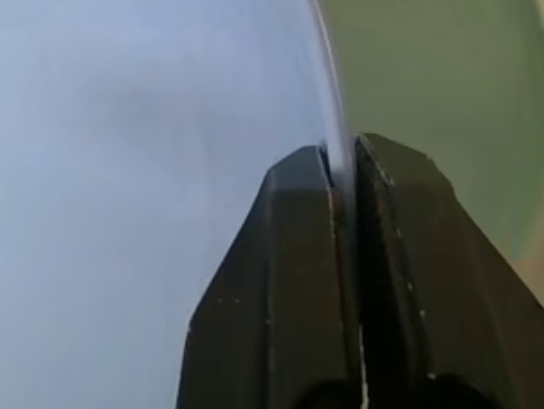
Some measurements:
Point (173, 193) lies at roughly thirteen centimetres from the camera.
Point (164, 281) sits thirteen centimetres from the camera.
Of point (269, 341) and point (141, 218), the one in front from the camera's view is point (269, 341).
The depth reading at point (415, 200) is eight centimetres.
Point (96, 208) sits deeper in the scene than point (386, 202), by six centimetres.
